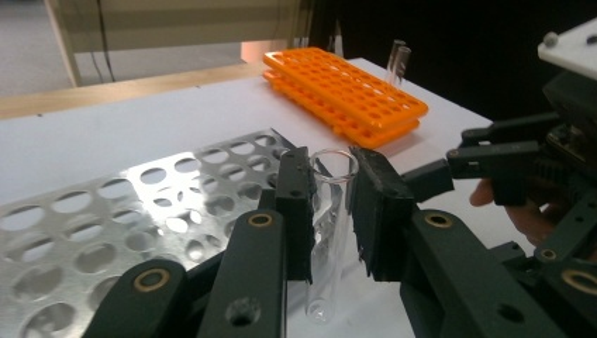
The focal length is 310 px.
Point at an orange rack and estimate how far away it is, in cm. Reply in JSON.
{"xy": [369, 111], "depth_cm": 38.3}
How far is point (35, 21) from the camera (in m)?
2.43
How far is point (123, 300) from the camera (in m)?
0.05
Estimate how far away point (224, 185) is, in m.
0.21
